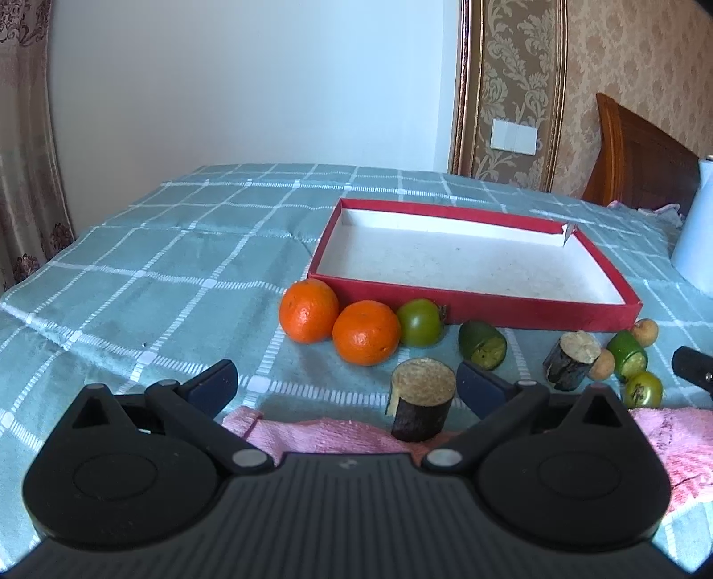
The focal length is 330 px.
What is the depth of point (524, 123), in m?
0.813
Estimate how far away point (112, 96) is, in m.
0.676
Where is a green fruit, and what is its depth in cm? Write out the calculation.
Position in the image: (419, 316)
Opposite edges: (417, 299), (425, 347)
Apparent size = √((425 − 417)² + (347 − 299)²) = 49 px
Actual size ≈ 3.4 cm
Depth = focal length × actual size / apparent size = 330 × 3.4 / 49 = 22.9 cm
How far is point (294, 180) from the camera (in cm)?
55.8
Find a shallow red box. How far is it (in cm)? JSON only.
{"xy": [506, 270], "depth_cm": 32.6}
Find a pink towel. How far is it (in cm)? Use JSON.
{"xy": [330, 435], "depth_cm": 15.0}
